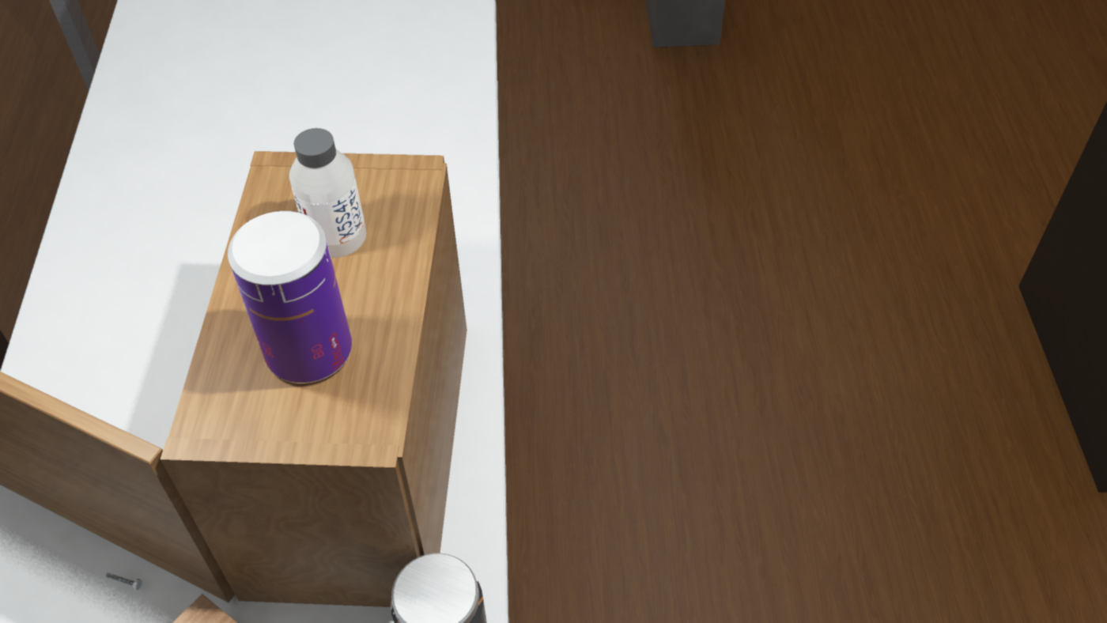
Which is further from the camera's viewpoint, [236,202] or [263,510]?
[236,202]

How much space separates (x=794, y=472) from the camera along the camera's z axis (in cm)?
210.8

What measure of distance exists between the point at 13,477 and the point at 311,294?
17.07 inches

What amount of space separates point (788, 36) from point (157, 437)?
2206 mm

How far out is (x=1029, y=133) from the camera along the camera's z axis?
2.662 metres

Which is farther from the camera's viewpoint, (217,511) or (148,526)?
(148,526)

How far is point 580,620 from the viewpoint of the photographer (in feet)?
6.352

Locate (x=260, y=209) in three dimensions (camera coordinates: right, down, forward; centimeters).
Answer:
(-24.5, -8.5, 95.4)

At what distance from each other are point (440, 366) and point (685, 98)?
1.909 metres

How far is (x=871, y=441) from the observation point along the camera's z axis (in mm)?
2147

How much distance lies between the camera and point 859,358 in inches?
89.26

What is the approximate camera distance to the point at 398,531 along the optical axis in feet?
2.864

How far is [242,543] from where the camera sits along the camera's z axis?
0.902 m

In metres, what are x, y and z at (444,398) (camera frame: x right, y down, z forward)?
(-0.097, 0.077, 1.016)

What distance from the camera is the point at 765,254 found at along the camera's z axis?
2442mm

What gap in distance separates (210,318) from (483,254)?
15.99 inches

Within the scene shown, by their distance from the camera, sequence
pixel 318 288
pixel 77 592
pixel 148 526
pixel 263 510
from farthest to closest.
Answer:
pixel 77 592, pixel 148 526, pixel 263 510, pixel 318 288
